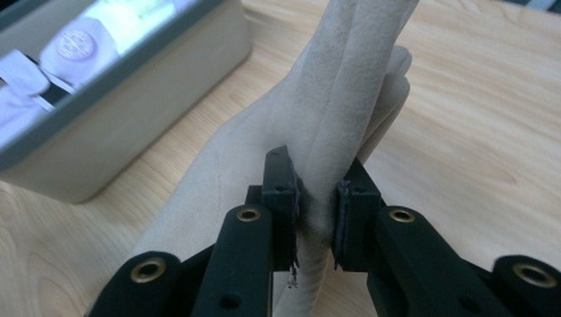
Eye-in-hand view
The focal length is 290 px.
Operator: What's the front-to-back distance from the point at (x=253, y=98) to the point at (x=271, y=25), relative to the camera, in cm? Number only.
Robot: 5.5
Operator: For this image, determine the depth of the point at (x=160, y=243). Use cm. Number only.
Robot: 11.7
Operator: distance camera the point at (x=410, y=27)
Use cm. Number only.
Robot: 29.7
